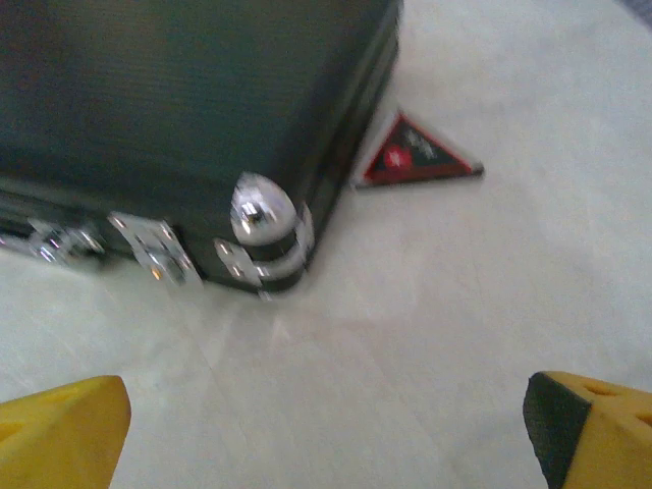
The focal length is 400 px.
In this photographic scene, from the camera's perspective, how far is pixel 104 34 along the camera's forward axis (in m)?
0.20

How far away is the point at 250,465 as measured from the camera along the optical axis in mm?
143

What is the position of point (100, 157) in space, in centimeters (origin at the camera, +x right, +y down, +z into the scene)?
(-7.7, -3.1, 13.9)

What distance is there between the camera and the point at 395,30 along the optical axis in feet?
0.77

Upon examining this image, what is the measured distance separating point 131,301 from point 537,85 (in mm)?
274

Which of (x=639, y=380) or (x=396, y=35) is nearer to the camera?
(x=639, y=380)

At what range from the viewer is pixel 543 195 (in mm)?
204

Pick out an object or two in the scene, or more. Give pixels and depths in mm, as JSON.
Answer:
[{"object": "black case", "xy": [183, 111], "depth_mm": 150}]

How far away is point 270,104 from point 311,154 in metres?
0.03

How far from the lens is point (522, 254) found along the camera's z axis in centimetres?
18.5

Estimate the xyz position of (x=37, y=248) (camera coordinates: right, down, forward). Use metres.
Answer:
(-0.118, 0.001, 0.165)

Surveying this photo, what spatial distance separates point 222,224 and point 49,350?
11.4 centimetres

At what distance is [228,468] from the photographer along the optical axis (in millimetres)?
143

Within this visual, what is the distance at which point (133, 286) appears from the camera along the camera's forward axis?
0.19 m

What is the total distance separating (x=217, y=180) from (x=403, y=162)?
0.12m

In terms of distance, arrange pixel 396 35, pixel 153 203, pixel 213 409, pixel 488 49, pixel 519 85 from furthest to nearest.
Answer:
pixel 488 49 > pixel 519 85 > pixel 396 35 > pixel 213 409 > pixel 153 203

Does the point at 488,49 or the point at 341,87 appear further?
the point at 488,49

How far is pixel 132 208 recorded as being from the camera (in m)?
0.14
